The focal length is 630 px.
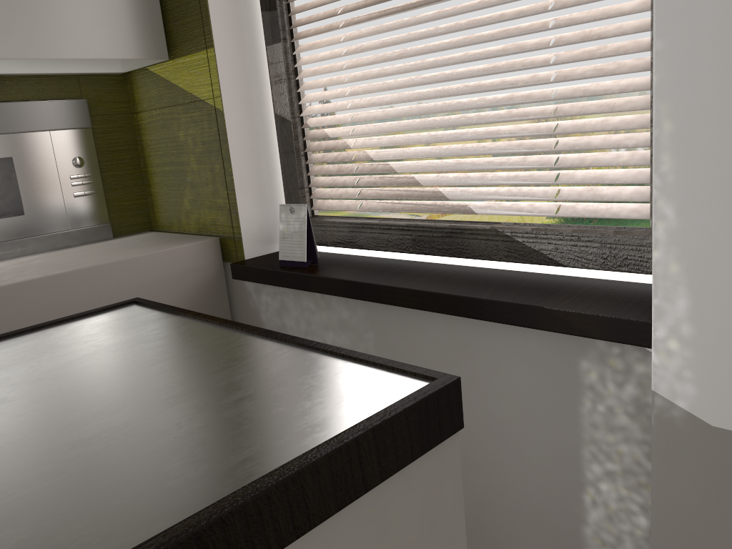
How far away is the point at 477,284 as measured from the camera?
138 cm

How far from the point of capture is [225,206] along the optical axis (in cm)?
194

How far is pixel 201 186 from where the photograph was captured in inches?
78.9

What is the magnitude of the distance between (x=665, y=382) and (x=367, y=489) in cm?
66

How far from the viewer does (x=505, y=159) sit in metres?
1.46

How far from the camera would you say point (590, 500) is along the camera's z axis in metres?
1.27

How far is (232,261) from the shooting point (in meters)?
1.98

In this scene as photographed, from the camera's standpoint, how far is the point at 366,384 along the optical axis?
0.62m

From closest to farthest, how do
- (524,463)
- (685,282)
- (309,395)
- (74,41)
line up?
(309,395)
(685,282)
(524,463)
(74,41)

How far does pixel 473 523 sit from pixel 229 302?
1017 millimetres

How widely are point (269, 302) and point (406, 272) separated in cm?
52

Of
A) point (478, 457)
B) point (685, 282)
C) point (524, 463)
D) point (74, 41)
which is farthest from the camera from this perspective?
point (74, 41)

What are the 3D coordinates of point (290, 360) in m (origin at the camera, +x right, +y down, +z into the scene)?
(-0.08, 0.10, 0.70)

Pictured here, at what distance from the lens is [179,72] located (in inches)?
76.4

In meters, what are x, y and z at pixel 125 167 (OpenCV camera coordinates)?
(-0.84, -0.37, 2.21)

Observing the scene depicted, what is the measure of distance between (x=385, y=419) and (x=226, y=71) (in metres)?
1.54

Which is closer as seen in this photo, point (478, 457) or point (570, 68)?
point (570, 68)

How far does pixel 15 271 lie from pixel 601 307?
58.7 inches

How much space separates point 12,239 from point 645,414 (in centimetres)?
183

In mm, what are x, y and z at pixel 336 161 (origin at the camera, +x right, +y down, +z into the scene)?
(-85, -326, 1821)

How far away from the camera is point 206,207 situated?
2.01m

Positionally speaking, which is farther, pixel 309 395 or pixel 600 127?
pixel 600 127

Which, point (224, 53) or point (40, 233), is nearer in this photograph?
point (224, 53)
